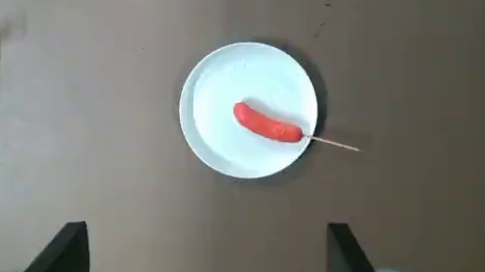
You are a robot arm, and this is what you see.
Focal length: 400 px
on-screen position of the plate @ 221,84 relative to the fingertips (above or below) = above
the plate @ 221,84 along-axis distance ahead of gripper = 0.397 meters
